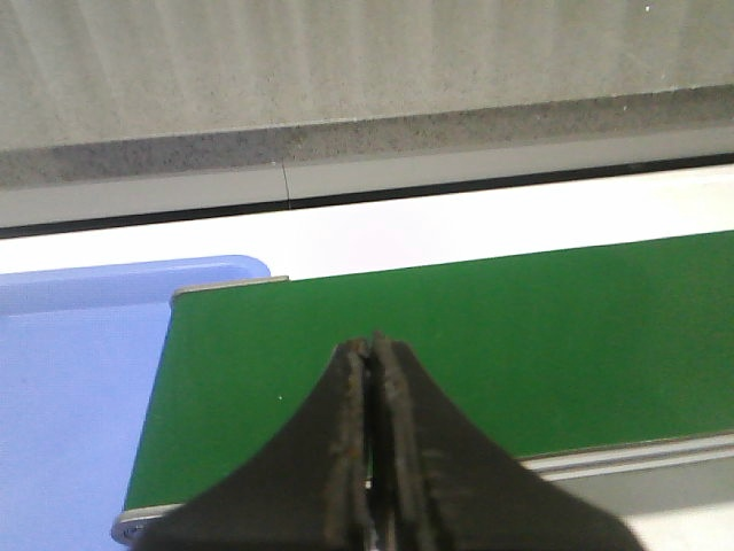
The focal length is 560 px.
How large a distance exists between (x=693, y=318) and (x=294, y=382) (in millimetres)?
230

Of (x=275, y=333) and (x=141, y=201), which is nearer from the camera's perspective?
(x=275, y=333)

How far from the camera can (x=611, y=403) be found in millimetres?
288

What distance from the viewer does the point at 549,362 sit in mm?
309

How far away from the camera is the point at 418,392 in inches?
3.49

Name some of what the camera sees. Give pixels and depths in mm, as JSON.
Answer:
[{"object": "blue tray", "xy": [69, 379], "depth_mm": 395}]

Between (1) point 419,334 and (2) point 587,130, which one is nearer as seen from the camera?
(1) point 419,334

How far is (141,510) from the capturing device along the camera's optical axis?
0.26 metres

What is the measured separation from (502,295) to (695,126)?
1.077 ft

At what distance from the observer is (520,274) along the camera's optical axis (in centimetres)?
36.4

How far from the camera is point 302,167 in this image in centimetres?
52.0

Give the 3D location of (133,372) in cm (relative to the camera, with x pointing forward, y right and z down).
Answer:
(39.7, -16.3, 8.4)

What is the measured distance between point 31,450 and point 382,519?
1.117ft

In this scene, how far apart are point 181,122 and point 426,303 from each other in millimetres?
290

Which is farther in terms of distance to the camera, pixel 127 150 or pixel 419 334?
pixel 127 150

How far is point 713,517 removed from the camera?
308mm

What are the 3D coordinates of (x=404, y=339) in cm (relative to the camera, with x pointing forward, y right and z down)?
(32.7, 2.1, 5.0)

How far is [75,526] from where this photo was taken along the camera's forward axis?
316mm
